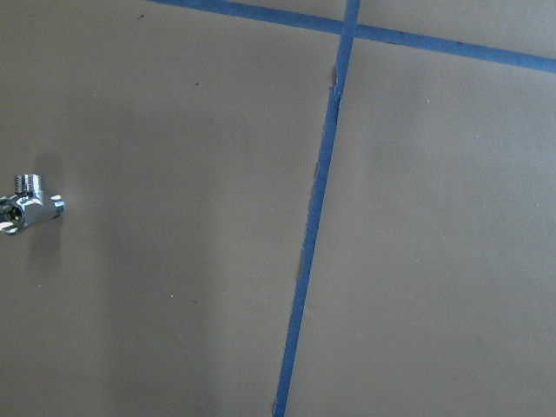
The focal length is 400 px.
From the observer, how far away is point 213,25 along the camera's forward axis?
12.25 inches

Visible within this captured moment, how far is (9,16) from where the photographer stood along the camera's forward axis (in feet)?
1.010

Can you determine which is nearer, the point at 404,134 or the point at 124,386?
the point at 404,134

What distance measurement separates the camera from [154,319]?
0.341 metres

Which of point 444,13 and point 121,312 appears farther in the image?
point 121,312

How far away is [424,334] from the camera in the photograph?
1.135 feet

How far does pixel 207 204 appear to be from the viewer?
0.329 meters

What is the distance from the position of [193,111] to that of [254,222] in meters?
0.102

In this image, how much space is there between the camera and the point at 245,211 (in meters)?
0.330

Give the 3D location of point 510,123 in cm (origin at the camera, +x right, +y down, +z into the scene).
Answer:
(18.7, -6.7, 32.4)

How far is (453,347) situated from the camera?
1.141 ft

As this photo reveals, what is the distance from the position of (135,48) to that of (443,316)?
335mm

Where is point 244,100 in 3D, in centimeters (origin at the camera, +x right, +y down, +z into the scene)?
(-2.7, -8.5, 31.9)

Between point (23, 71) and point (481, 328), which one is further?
point (481, 328)

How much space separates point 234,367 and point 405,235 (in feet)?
0.604

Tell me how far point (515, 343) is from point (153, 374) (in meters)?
0.315

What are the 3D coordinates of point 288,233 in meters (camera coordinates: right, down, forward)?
(0.008, 0.022, 0.333)

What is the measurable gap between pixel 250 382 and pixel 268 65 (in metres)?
0.267

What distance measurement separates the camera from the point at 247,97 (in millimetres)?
319

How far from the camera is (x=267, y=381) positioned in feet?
1.146

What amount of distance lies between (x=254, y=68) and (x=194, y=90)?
51mm
